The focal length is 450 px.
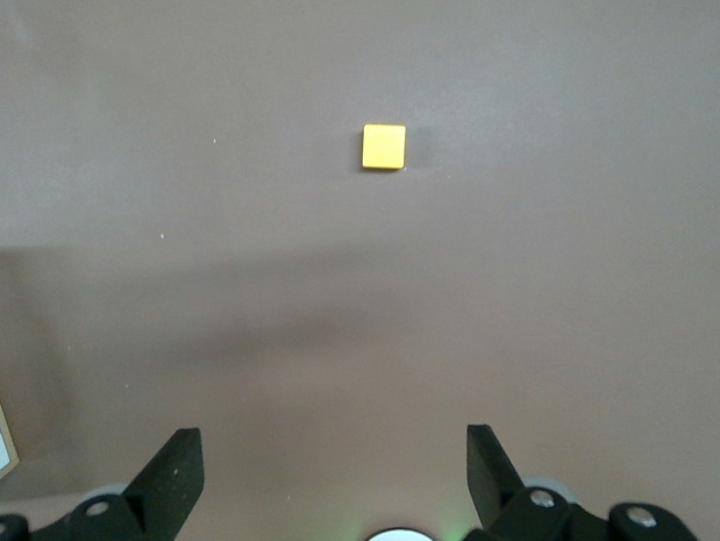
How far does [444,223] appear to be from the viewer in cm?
60.9

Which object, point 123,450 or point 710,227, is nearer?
point 710,227

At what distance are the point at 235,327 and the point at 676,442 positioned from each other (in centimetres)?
67.0

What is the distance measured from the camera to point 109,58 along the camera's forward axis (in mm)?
589

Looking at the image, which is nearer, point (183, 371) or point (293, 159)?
point (293, 159)

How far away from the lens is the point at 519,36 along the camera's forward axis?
1.831 feet

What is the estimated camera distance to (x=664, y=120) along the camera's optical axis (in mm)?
569

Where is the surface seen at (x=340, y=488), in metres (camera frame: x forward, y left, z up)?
(0.698, 0.031, -0.338)

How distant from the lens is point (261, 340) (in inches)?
25.82

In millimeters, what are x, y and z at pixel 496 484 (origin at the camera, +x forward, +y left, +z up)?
(116, -35, -56)

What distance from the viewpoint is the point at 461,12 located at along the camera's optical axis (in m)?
0.556

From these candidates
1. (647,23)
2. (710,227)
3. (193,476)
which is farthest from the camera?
(710,227)

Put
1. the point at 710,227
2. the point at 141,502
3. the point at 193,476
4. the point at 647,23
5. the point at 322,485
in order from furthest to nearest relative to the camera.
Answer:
the point at 322,485
the point at 710,227
the point at 647,23
the point at 193,476
the point at 141,502

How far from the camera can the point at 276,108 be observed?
1.938ft

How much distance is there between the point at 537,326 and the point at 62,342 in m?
0.698

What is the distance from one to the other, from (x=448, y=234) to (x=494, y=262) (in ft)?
0.247

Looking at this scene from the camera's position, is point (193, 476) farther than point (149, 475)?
Yes

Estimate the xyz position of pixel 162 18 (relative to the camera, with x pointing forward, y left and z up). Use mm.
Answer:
(576, 254, 325)

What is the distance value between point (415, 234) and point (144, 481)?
527 millimetres

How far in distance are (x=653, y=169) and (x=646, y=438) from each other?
1.280 feet

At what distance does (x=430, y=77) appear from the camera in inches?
22.58

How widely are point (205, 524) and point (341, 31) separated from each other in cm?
76.4

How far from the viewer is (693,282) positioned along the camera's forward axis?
607 millimetres
